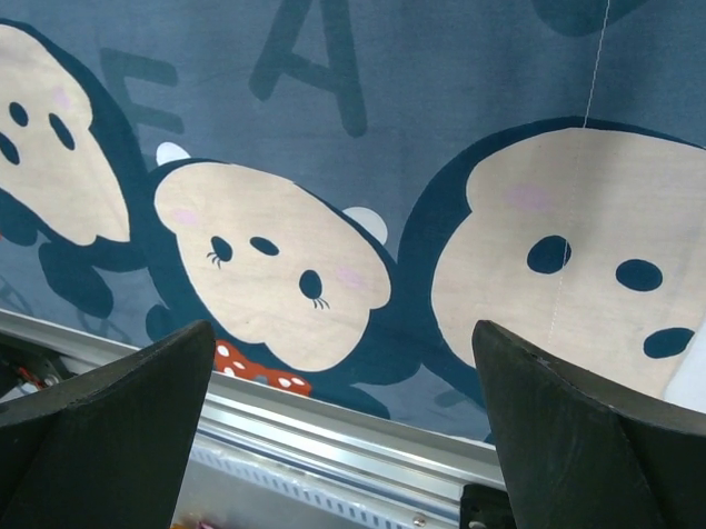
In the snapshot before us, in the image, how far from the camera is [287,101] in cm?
17.5

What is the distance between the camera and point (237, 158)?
0.201m

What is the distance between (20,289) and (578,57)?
0.448m

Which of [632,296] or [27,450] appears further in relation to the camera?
[632,296]

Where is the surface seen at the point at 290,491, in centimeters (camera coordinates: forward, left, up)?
(39.9, 5.8, -21.1)

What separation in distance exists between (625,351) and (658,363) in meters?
0.013

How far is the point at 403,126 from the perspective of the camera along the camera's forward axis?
6.38 inches

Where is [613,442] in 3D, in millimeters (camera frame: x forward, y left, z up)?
(72, -43, -30)

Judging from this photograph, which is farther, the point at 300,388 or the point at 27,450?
the point at 300,388

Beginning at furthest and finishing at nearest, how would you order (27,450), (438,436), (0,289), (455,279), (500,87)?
(0,289), (438,436), (455,279), (500,87), (27,450)

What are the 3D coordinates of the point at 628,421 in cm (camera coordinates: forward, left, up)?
(6.8, -4.4, -2.5)

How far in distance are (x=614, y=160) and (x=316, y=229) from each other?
0.124 m

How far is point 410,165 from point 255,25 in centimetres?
7.8

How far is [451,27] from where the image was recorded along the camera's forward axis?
0.137m

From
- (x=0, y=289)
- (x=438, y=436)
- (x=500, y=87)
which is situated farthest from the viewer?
(x=0, y=289)

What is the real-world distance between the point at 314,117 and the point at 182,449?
0.127 meters

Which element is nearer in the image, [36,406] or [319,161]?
[36,406]

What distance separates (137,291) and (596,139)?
0.950 feet

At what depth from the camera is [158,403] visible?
105 mm

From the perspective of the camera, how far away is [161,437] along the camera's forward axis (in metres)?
0.107

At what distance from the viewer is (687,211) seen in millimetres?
141

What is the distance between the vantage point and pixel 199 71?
0.182 metres

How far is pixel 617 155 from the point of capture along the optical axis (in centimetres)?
14.0
